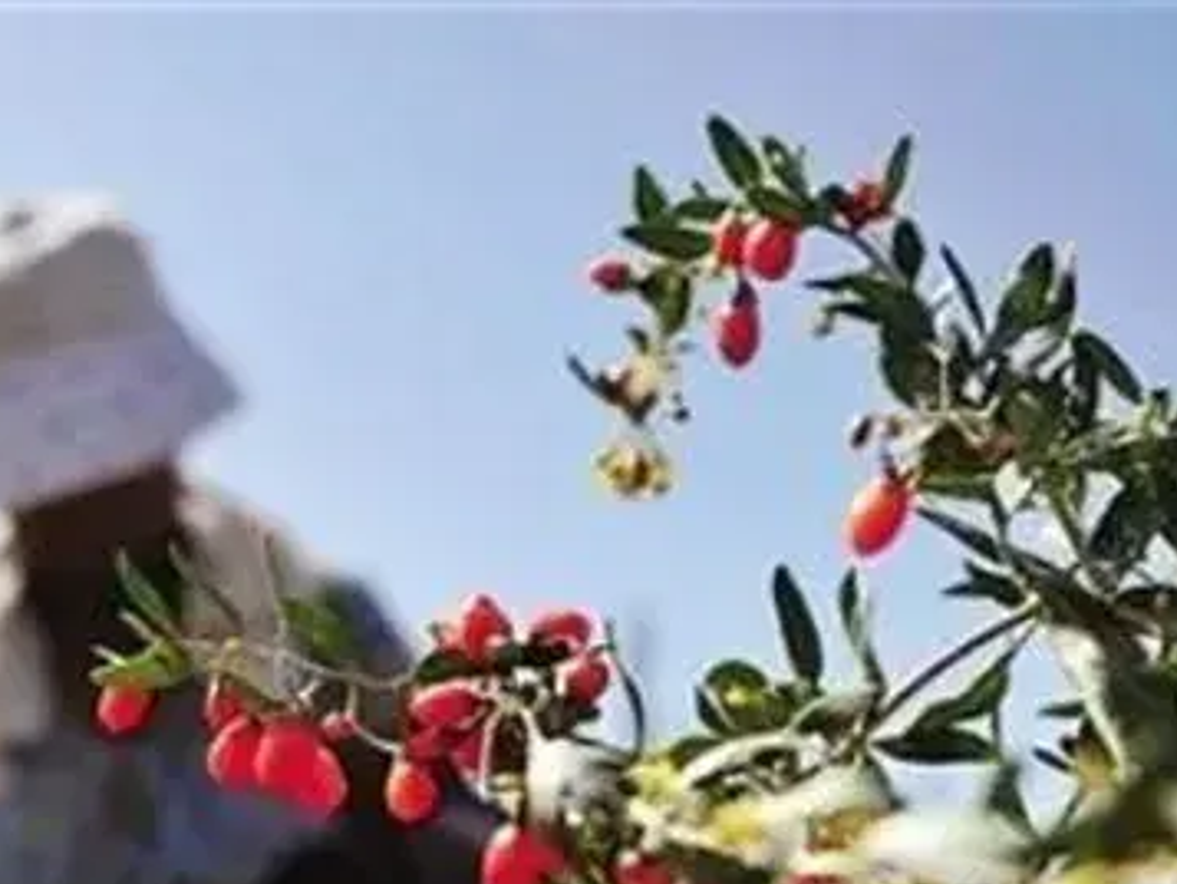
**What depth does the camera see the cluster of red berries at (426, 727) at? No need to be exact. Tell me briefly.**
About 73 centimeters.

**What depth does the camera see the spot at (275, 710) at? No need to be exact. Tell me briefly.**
About 76 centimeters.

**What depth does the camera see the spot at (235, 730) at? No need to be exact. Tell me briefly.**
About 76 centimeters.

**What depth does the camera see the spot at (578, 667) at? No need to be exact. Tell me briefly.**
About 72 centimeters.

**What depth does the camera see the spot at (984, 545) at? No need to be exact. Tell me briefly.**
About 75 centimeters.

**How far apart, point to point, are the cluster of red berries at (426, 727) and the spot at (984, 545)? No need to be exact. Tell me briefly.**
It comes to 9 centimeters.

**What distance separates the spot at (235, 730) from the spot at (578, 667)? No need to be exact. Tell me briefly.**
My estimate is 7 centimeters.

